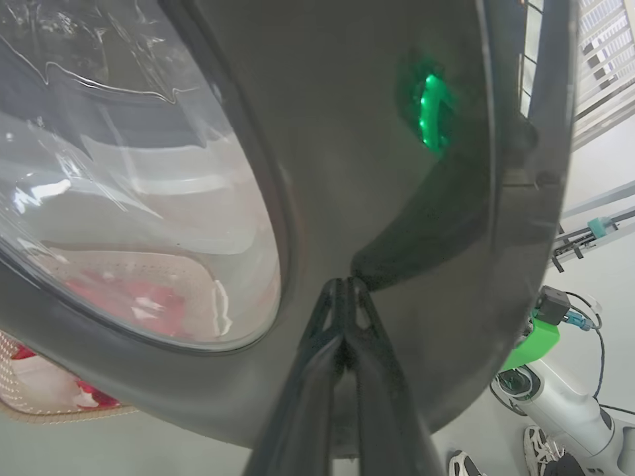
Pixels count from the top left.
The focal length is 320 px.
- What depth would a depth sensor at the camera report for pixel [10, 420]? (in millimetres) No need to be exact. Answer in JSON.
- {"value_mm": 472}
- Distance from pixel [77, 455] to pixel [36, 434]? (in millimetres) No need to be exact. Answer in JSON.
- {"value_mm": 65}
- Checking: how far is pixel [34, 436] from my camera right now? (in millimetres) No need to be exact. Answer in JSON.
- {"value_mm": 477}
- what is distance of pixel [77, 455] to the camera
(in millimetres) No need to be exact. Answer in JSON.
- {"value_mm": 489}
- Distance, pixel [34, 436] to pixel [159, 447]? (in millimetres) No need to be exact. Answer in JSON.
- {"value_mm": 175}
